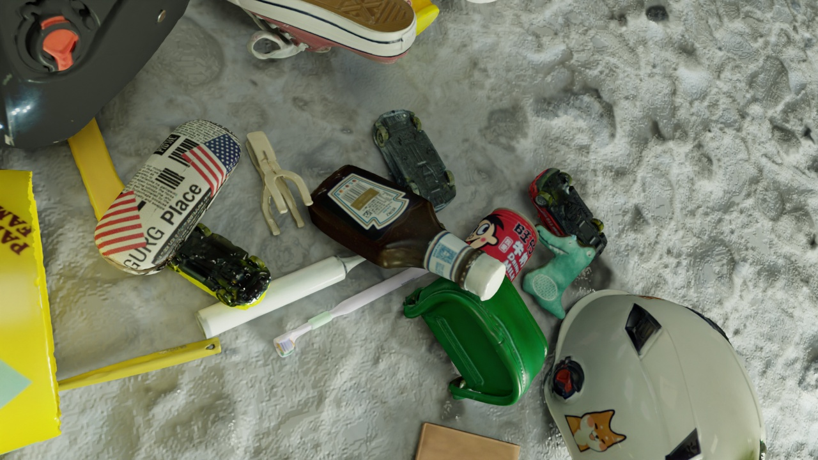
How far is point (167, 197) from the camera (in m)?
0.487
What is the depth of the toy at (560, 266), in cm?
66.2
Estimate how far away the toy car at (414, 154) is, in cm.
62.7
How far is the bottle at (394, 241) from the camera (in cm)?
54.0
